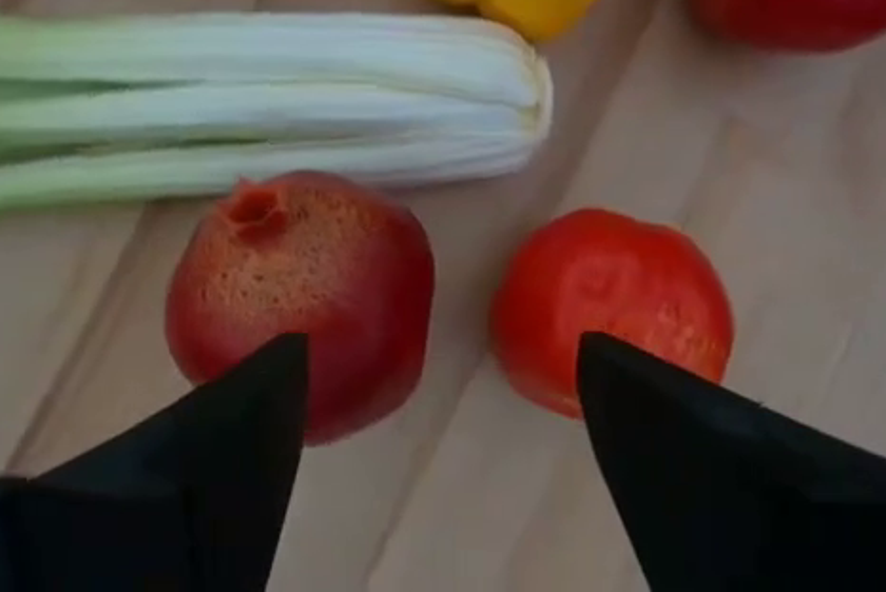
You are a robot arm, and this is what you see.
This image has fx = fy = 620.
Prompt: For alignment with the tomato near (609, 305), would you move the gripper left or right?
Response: Right.

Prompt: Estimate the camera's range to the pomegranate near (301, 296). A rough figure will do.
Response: 6 inches.

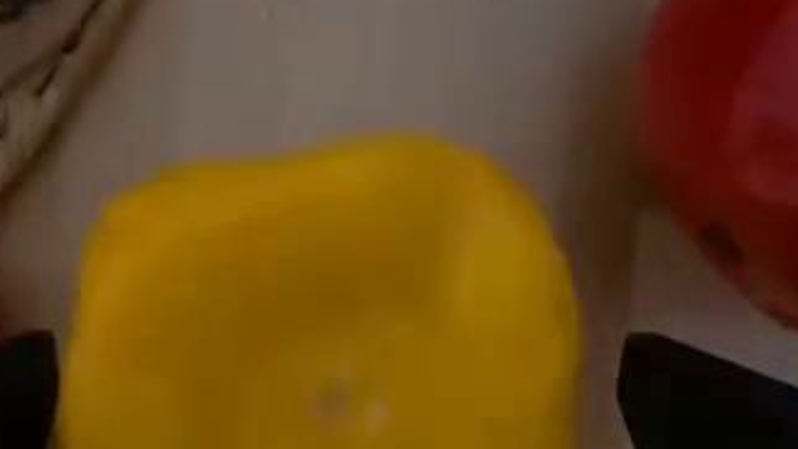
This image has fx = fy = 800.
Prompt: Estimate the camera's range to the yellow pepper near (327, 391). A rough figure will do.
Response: 4 inches.

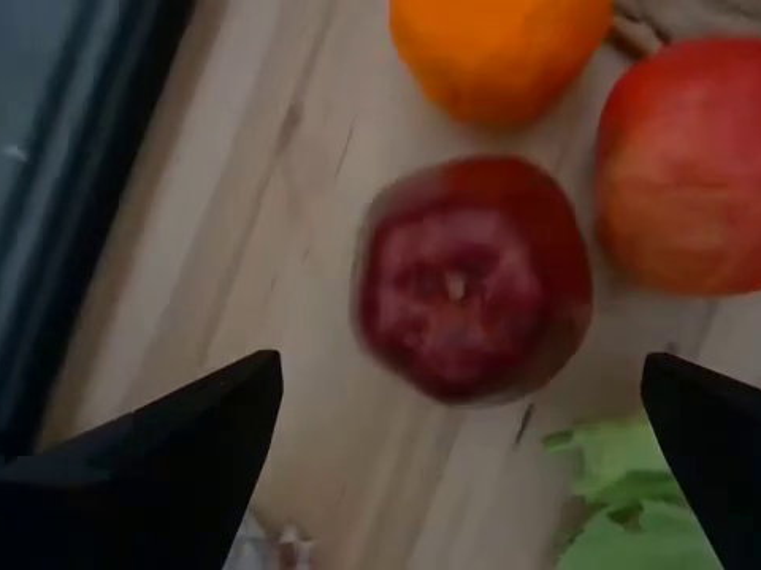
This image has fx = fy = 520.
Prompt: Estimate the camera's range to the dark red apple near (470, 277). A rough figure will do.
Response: 4 inches.

